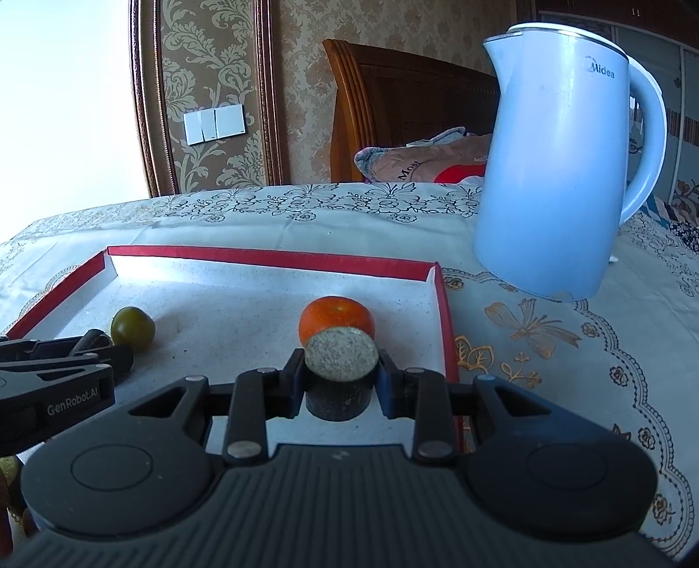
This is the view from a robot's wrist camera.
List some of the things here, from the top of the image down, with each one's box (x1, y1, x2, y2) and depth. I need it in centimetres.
light blue electric kettle: [474, 23, 667, 301], 20.8 cm
brown wooden headboard: [323, 39, 499, 182], 104.7 cm
white light switch: [215, 104, 246, 139], 79.0 cm
white light switch: [199, 109, 220, 141], 75.7 cm
white light switch: [183, 111, 204, 145], 74.3 cm
white red-rimmed tray: [8, 246, 458, 452], 23.0 cm
green cherry tomato: [111, 306, 156, 353], 18.3 cm

